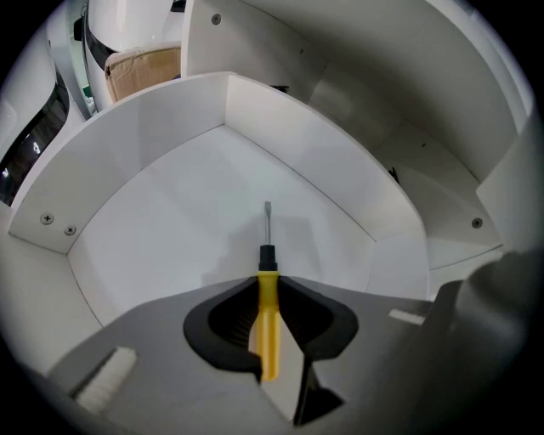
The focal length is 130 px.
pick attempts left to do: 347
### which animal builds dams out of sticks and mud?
beavers build dams out of sticks and mud.

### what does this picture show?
a gripper with black fingers is holding a yellow-handled screwdriver over a white, curved tray or drawer.

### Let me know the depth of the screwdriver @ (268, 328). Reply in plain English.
Maybe 8.6cm.

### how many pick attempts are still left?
there are 347 pick attempts left.

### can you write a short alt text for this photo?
a yellow and black screwdriver held in a gripper above an empty white compartment.

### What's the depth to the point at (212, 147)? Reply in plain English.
15.3cm from the camera.

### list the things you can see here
screwdriver, gripper, white drawers, screws, brown box

